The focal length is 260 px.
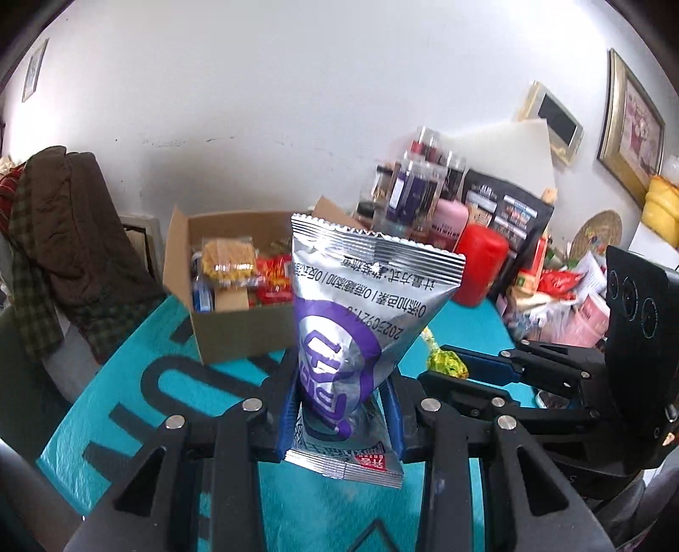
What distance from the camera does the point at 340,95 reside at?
0.499 m

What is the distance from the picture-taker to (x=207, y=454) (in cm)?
6.0

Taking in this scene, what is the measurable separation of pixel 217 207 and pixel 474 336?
2.402 feet

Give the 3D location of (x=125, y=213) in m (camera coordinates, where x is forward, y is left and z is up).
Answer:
(0.699, 0.793, 0.273)

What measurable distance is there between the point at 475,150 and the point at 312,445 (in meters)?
0.677

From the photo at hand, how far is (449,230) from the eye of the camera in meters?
0.523

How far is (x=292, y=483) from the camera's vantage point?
18.8 cm

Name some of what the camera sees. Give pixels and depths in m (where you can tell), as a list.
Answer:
- teal table cover (127, 382): 0.207 m
- lollipop (446, 361): 0.138 m
- open cardboard box (238, 327): 0.251 m
- brown coat (72, 238)

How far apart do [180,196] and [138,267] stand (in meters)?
0.266

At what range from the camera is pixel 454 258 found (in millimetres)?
73

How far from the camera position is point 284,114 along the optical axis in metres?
0.533

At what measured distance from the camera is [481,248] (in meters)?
0.425

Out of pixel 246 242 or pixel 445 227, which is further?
pixel 445 227

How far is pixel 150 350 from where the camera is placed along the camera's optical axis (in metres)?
0.253

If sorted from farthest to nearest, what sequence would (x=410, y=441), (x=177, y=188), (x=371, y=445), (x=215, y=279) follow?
1. (x=177, y=188)
2. (x=215, y=279)
3. (x=371, y=445)
4. (x=410, y=441)

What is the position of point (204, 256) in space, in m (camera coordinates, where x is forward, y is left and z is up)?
(0.318, 0.181, 0.041)

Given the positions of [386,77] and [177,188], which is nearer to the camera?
[386,77]

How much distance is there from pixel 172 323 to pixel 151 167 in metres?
0.647
